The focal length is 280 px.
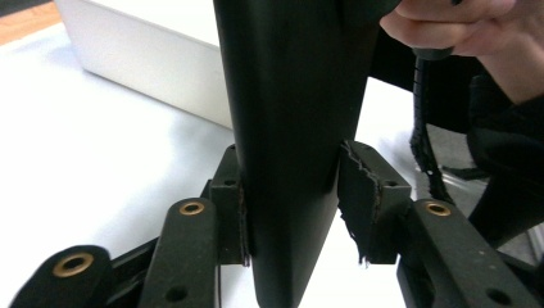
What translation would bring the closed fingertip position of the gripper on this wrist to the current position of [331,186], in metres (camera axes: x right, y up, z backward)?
(0.015, -0.006, -0.003)

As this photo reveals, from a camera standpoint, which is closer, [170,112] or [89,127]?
[89,127]

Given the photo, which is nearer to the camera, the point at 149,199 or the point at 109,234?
the point at 109,234

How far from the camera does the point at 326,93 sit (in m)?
0.08

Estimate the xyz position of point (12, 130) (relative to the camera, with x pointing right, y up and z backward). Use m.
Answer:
(-0.235, 0.022, -0.250)

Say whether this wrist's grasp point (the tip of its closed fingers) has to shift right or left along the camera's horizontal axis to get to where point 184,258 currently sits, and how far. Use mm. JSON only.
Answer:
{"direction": "left", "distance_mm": 27}

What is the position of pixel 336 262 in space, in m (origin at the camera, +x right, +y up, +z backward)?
(0.052, -0.087, -0.224)

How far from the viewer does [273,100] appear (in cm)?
6.2

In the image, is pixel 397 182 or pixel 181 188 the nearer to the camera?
pixel 397 182

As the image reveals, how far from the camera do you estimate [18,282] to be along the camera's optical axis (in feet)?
0.57

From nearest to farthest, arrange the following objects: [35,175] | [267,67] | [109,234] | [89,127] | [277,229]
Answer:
[267,67] → [277,229] → [109,234] → [35,175] → [89,127]

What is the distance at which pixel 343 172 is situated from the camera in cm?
10.4

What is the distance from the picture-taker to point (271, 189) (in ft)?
0.24

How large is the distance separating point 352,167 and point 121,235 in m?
0.19

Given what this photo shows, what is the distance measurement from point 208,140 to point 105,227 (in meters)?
0.12

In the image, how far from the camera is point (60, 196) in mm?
217

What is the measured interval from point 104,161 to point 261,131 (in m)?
0.23

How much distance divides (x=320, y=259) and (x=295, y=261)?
146 mm

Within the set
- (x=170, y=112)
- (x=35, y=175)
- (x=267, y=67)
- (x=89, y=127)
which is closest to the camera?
(x=267, y=67)

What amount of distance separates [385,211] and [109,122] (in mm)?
283

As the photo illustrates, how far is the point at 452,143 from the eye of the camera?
1.52m

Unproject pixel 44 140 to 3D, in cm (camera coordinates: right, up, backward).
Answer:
(-20.6, 1.3, -24.9)

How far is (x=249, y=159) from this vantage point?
2.75 inches

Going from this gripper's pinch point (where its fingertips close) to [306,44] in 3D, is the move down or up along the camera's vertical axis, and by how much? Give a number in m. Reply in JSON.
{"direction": "up", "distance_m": 0.033}

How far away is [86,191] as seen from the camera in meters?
0.22

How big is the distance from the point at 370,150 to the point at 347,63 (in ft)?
0.10

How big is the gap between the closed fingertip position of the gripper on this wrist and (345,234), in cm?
15.4
